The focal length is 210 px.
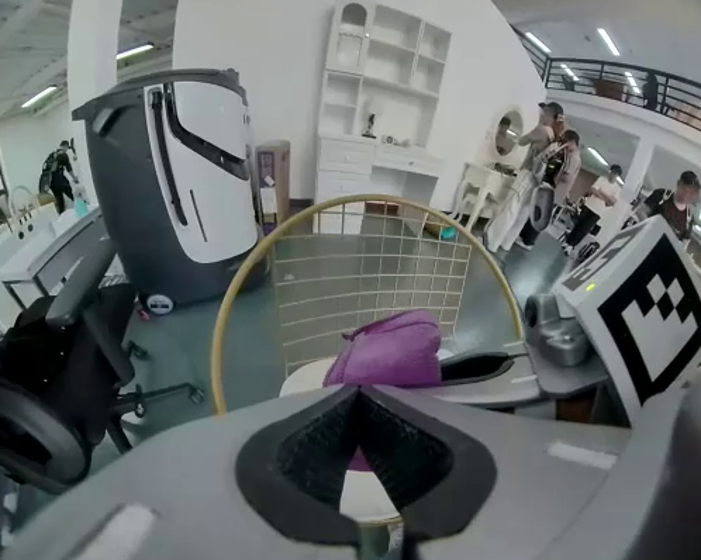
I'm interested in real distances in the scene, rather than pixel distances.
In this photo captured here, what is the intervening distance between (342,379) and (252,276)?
102.0 centimetres

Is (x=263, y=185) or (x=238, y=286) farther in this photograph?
(x=263, y=185)

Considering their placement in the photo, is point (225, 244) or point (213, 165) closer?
point (213, 165)

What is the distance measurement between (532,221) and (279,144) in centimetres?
242.1

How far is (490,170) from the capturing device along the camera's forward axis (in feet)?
5.750

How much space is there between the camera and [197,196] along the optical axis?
0.704 meters

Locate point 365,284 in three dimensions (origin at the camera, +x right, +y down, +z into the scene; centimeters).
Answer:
(9.1, 3.0, 130.5)

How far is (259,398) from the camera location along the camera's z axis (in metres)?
0.698

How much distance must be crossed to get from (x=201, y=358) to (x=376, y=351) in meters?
0.934

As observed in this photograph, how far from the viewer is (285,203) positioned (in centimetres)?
166.9

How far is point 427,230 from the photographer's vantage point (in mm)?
2060

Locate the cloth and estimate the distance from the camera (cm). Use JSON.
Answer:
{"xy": [384, 348], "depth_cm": 15.1}

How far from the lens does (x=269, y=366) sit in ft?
2.636

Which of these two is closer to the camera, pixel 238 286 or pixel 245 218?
pixel 238 286

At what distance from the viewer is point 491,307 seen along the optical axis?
131.2 cm

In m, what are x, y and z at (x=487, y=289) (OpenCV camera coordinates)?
(1.058, 0.070, 1.469)

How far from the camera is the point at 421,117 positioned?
5.398 feet

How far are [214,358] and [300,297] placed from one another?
921 mm
